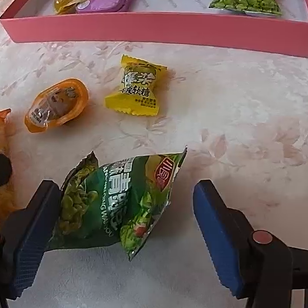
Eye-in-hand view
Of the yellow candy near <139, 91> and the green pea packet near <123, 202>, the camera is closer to the green pea packet.
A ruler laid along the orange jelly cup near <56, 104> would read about 1.9 inches.
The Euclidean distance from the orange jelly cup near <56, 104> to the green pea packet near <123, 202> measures 3.4 inches.
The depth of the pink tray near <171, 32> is 7.4 inches.
